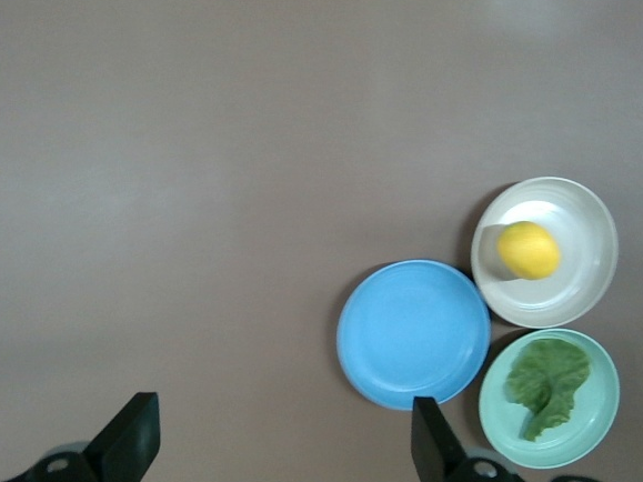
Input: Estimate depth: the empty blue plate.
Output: 56.0 cm.
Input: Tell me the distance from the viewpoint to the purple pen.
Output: No purple pen in this image.
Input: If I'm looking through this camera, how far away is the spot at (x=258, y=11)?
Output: 52.9 cm.
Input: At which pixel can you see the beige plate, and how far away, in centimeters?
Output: (x=588, y=283), 56.5 cm
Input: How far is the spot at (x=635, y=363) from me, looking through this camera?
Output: 59.6 cm.
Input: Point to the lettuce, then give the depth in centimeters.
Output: (x=548, y=382), 57.5 cm
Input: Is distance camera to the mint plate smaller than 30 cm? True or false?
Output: False.
